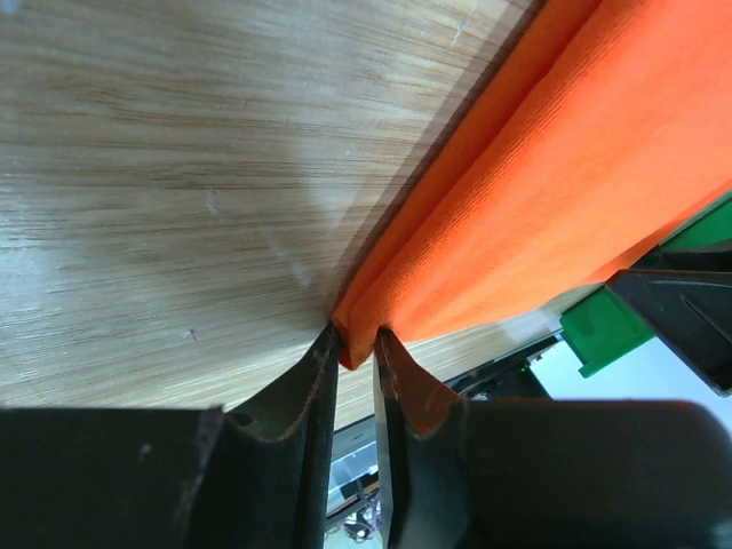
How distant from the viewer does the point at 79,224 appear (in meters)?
0.064

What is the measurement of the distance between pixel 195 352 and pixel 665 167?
0.169m

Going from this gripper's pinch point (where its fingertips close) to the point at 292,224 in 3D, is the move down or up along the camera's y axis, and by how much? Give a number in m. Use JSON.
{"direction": "up", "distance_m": 0.029}

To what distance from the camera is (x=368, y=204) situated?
9.9 cm

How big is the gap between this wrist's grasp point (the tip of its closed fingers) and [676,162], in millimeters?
131

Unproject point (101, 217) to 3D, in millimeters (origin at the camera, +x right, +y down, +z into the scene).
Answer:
(-39, -9, 65)

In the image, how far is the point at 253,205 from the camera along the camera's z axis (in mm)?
79

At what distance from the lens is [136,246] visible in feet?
0.239

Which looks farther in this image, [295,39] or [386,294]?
[386,294]

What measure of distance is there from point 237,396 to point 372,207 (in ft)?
0.306

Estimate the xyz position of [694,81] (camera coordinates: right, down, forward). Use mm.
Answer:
(84, -50, 114)

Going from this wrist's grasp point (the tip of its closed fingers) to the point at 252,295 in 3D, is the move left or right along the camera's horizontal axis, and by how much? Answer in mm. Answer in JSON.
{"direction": "left", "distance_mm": 24}

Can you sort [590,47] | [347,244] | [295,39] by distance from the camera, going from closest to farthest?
[295,39] → [590,47] → [347,244]

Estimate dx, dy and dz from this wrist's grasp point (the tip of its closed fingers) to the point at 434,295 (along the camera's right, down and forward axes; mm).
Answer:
(26, -12, 1)

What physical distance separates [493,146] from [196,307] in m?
0.072

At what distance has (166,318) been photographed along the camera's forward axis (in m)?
0.094

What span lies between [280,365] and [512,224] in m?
0.088

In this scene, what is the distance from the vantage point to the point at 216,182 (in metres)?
0.071

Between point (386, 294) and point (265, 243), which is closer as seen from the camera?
point (265, 243)

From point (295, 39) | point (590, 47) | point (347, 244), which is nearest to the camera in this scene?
point (295, 39)

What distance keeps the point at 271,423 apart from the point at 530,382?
0.515 metres

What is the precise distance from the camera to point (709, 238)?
38.4 cm

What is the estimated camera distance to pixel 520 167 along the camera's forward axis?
0.325 feet

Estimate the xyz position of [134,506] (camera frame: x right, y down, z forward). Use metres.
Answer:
(-0.015, 0.015, 0.029)

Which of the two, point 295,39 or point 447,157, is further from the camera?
point 447,157

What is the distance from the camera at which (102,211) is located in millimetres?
64

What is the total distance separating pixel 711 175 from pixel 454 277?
0.475 ft
